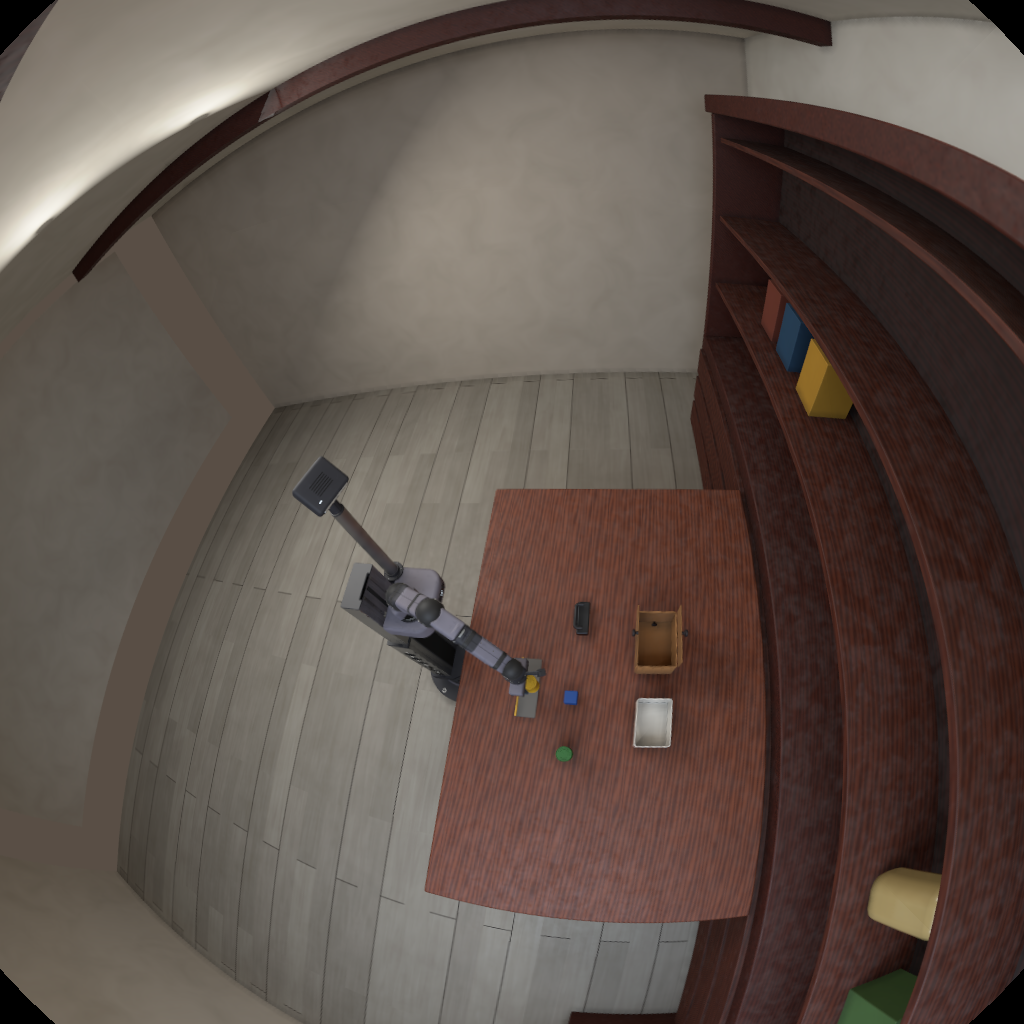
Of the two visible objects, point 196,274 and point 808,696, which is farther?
point 196,274

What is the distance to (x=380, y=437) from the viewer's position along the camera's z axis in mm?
3749

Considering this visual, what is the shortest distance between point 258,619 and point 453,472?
2.042 metres

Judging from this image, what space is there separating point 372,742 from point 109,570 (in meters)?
3.738

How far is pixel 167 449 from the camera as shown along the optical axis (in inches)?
149.69

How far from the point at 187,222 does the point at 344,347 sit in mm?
2249

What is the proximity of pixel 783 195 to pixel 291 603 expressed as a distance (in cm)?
431.5

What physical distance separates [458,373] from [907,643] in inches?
156.76

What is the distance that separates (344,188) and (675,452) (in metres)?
3.345

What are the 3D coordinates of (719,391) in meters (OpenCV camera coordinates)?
(1.253, -0.728, 2.211)

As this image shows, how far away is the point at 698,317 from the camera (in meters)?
2.973

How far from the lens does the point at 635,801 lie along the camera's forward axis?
119.0cm

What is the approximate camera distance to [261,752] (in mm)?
2221

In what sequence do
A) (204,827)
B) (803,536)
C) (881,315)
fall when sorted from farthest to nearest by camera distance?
(204,827)
(803,536)
(881,315)

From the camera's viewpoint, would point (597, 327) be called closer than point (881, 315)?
No

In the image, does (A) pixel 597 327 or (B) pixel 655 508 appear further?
(A) pixel 597 327

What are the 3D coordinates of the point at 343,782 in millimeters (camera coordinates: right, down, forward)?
(-1057, 1697, 2060)

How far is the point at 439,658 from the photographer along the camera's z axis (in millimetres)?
2071

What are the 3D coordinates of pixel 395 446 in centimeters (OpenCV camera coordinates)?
(-105.9, -59.5, 362.8)

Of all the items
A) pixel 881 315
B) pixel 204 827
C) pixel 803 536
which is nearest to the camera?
pixel 881 315

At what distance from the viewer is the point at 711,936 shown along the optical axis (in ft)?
3.278

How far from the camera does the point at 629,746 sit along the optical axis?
1.314 metres

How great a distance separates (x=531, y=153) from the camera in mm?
2078
